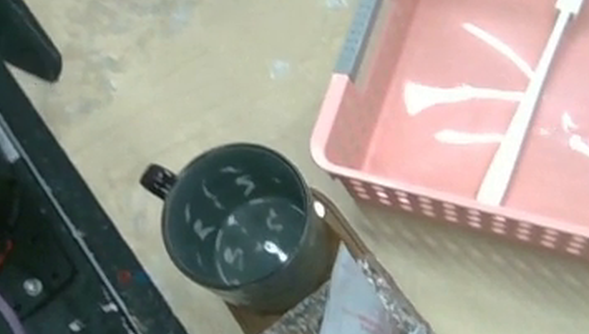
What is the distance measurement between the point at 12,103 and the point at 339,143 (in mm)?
328

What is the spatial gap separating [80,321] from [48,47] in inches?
12.35

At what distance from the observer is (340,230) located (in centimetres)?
49.5

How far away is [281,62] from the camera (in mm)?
583

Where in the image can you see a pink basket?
[422, 173]

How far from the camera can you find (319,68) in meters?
0.573

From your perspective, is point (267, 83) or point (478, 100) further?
point (267, 83)

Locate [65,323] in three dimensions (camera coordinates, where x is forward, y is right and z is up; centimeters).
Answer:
(54.0, -17.9, -12.2)

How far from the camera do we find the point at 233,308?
0.492m

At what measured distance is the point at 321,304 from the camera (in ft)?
1.287

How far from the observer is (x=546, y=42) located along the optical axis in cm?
53.4

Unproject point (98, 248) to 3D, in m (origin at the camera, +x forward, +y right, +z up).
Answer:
(0.563, -0.158, -0.065)

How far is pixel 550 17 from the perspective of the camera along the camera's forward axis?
54.0cm

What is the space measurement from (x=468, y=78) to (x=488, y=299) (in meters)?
0.159

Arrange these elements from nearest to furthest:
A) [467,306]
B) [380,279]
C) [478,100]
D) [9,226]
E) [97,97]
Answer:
[380,279] < [467,306] < [478,100] < [9,226] < [97,97]

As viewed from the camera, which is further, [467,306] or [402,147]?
[402,147]

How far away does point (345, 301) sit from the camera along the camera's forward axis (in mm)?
337

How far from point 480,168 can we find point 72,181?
322mm
